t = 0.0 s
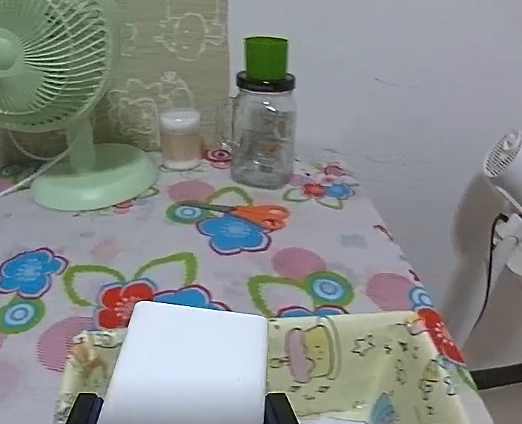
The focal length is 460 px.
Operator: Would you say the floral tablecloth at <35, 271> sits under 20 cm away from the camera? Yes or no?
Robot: no
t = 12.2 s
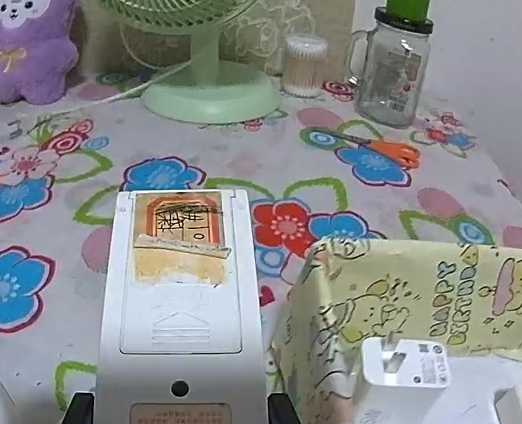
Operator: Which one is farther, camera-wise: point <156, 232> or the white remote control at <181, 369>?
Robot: point <156, 232>
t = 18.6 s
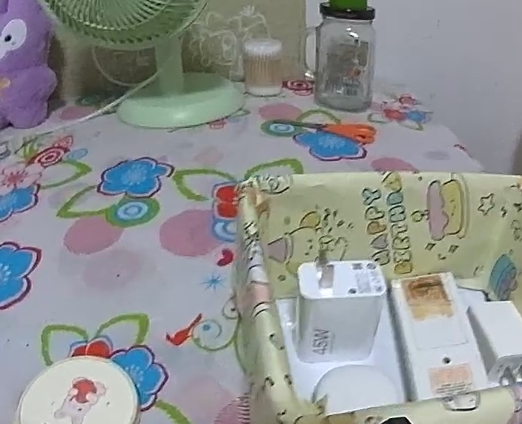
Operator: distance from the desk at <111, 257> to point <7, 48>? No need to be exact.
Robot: 41 cm
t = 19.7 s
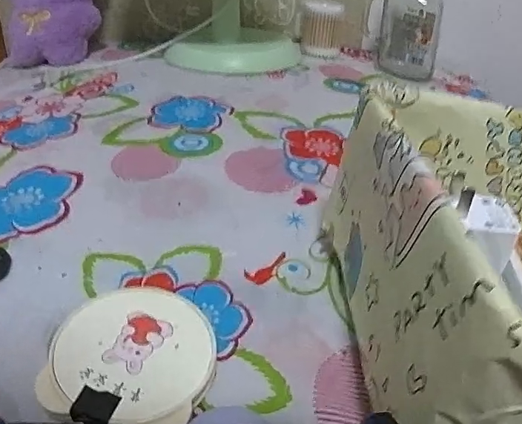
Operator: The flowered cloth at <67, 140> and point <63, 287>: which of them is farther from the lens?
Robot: the flowered cloth at <67, 140>
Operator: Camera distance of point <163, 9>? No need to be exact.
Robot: 63 cm
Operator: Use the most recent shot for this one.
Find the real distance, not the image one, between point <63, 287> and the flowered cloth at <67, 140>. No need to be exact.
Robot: 19 cm
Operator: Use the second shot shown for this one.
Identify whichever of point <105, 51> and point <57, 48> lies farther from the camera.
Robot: point <105, 51>
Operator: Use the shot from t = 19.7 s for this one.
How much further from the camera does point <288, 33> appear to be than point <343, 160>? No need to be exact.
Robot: 43 cm
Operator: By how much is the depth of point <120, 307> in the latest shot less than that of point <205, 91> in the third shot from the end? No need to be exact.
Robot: 33 cm
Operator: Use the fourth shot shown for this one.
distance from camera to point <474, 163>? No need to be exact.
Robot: 22 cm
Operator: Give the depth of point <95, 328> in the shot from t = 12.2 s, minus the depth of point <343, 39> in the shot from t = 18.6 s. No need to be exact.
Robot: -28 cm
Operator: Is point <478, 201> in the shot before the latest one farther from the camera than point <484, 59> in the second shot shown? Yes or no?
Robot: no
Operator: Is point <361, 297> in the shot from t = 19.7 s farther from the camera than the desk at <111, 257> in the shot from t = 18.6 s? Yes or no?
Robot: no
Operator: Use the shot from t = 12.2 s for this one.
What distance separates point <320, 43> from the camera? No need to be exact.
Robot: 57 cm
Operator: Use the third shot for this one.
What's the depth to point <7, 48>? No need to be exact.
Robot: 54 cm
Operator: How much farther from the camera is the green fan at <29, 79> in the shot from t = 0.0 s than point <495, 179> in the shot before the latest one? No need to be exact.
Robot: 13 cm
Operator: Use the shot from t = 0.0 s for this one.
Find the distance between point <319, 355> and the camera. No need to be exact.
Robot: 25 cm
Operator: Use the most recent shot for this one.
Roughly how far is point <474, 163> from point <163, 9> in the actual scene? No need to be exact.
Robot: 55 cm
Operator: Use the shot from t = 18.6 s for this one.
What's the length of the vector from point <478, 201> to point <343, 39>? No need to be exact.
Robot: 35 cm
